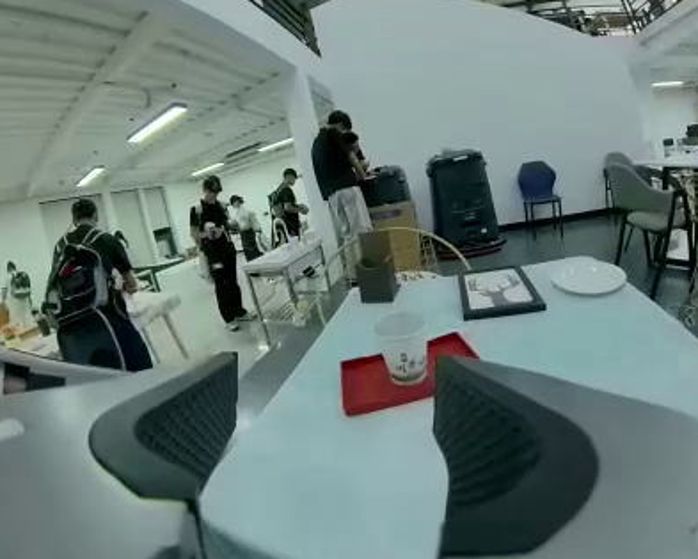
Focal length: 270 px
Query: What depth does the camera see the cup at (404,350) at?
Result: 34.1cm
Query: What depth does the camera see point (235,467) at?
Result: 28.4cm
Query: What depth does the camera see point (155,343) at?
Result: 262.4cm
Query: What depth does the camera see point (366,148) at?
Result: 306.5cm
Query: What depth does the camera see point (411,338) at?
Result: 33.4cm
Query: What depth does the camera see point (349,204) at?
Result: 234.4cm
